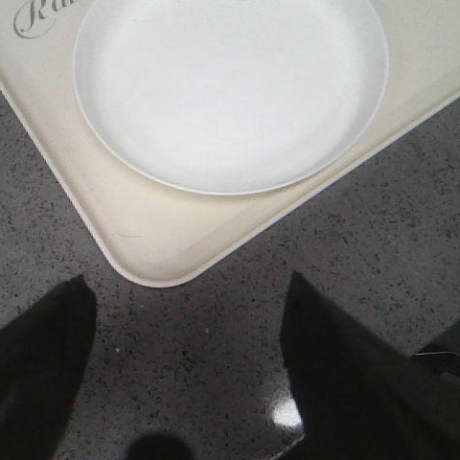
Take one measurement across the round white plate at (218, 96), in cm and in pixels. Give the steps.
Physical span ~ 17.4 cm
Edges: (78, 97), (381, 97)
Apparent span = 381 - 78 = 303 px
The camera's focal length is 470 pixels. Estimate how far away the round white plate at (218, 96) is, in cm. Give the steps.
Depth = focal length * physical span / apparent span = 470 * 17.4 / 303 = 27.0 cm
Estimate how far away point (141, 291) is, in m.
0.250
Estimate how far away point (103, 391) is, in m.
0.234
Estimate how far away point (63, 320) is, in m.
0.099
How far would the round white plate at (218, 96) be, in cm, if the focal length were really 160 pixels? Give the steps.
Depth = focal length * physical span / apparent span = 160 * 17.4 / 303 = 9.2 cm
